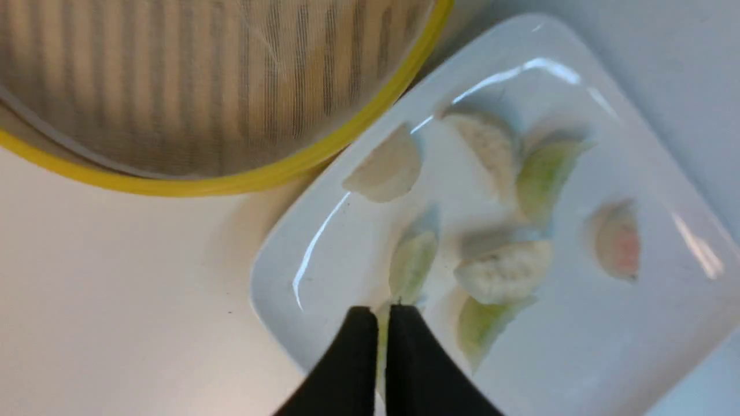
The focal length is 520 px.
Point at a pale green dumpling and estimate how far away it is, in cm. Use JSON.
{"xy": [548, 166], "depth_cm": 28.5}
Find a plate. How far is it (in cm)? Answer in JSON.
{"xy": [599, 347], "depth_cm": 30.4}
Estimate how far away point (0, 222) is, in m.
0.274
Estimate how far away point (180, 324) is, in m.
0.290
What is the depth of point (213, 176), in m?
0.241
